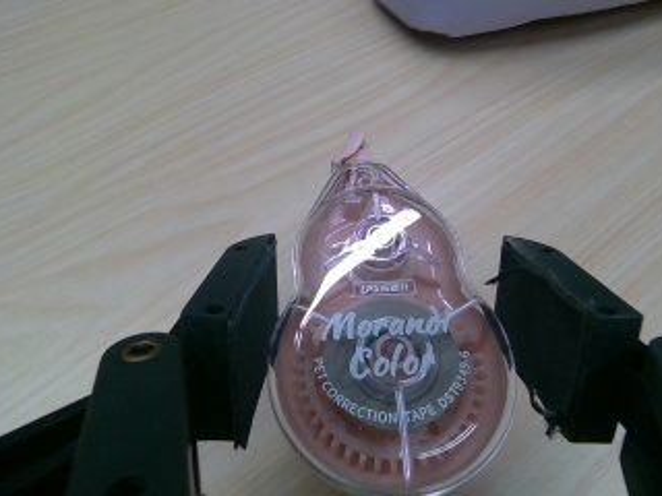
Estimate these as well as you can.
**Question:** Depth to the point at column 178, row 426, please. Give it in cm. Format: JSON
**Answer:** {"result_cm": 5.4}

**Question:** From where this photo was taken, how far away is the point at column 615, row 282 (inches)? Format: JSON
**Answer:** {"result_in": 5.9}

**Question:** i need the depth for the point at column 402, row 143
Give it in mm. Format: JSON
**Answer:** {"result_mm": 194}

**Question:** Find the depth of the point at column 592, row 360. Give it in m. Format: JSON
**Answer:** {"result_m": 0.070}

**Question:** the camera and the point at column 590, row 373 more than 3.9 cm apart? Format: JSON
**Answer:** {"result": true}

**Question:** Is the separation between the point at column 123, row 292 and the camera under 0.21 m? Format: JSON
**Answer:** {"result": true}

